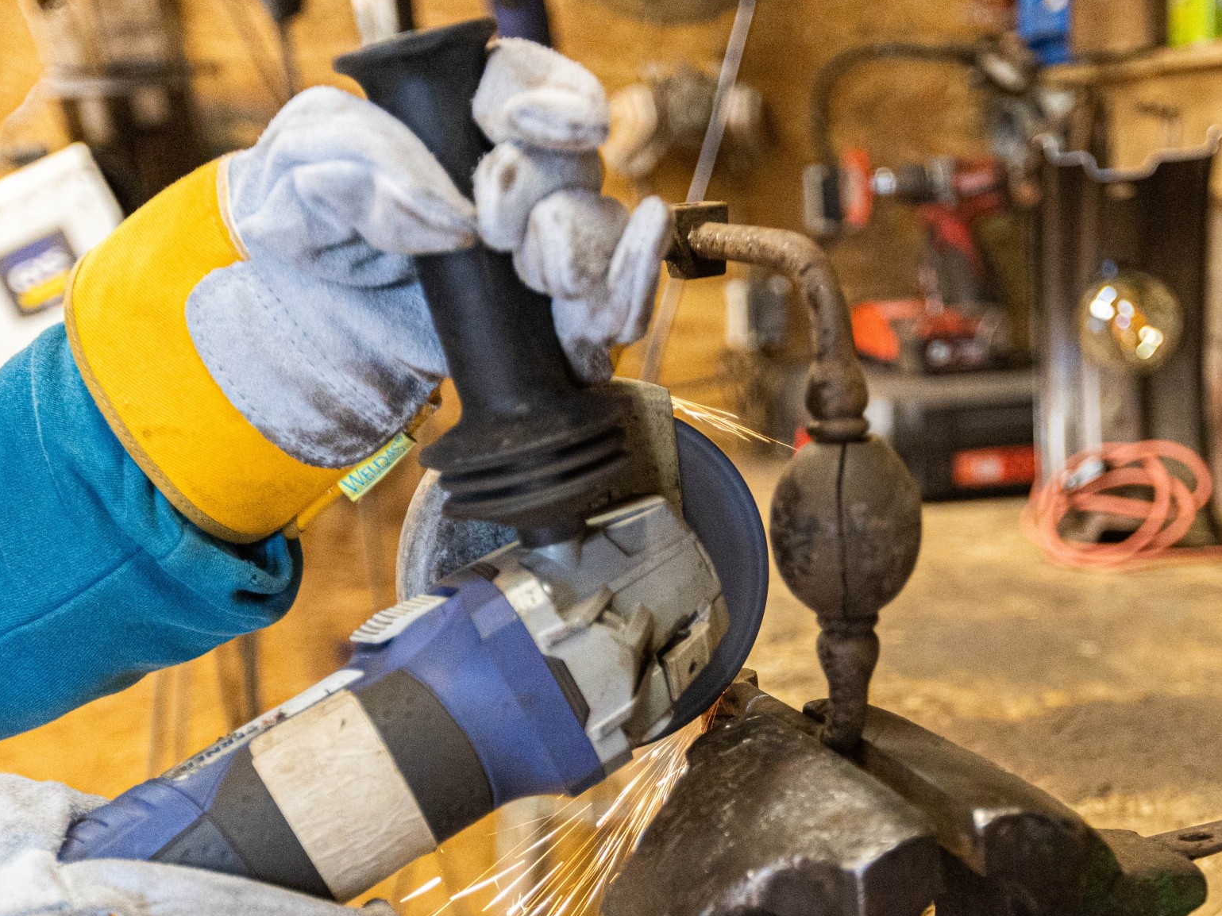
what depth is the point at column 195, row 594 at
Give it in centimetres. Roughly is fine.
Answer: 61 centimetres
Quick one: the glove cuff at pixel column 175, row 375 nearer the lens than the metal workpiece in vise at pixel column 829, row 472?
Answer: no
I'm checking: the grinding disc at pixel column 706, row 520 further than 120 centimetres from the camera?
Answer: no
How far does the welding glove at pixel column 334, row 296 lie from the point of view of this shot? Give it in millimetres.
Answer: 562 millimetres
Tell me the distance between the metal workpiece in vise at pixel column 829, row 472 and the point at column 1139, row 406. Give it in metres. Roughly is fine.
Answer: 0.95 metres
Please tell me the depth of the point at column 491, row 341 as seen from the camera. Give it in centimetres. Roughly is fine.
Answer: 52 centimetres
